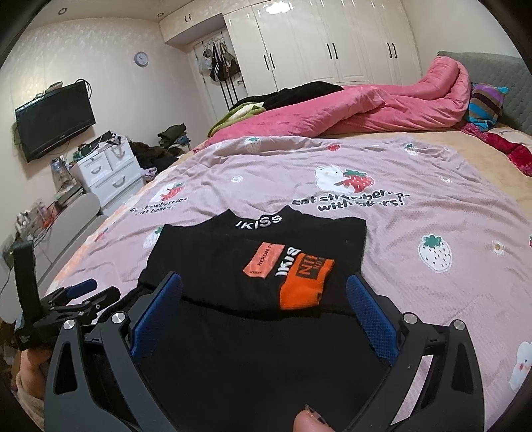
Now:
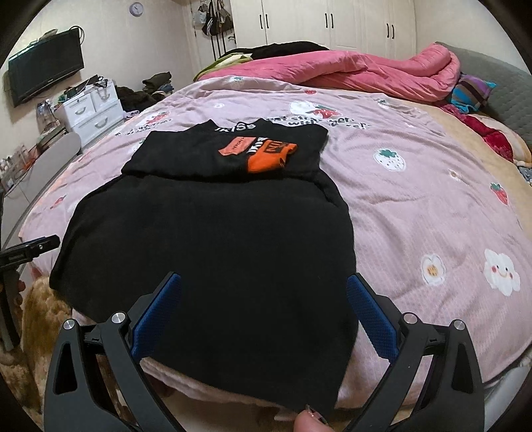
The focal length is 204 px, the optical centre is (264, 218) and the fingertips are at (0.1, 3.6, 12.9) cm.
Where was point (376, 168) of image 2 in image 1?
[423, 275]
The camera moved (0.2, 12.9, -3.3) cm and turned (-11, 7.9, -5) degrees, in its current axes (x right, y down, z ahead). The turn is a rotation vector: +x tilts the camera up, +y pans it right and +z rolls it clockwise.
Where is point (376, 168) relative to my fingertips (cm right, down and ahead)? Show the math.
Same point in image 1: (423, 275)
Lens distortion: too large to triangulate
Depth ≈ 28.1 cm
Right of the camera ≈ 17.8 cm
Down from the camera ≈ -7.8 cm
From the fingertips = (right, down, depth) − fingertips = (17.8, -7.8, 28.1) − (0.1, 3.6, 12.9) = (17.7, -11.4, 15.2) cm
Would closing now pinch that exact spot? no
